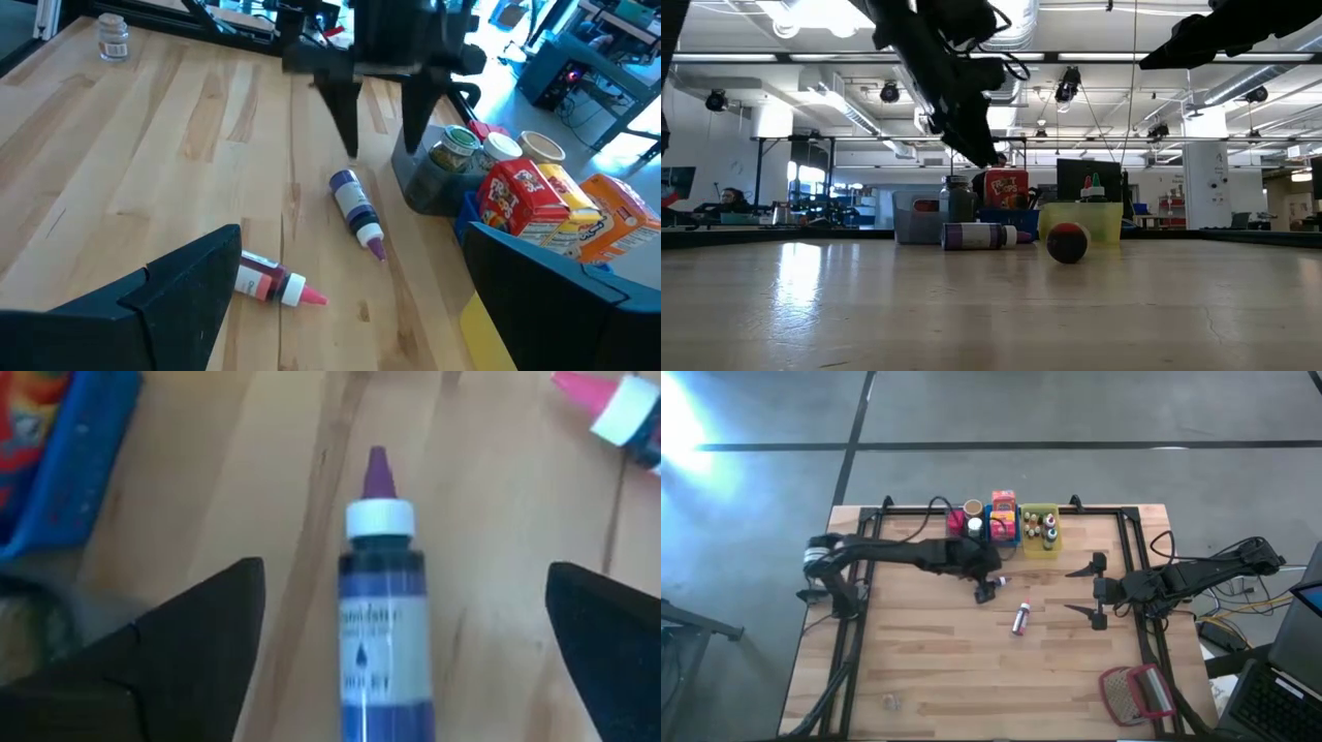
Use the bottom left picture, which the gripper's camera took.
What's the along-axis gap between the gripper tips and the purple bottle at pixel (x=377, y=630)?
2.3 in.
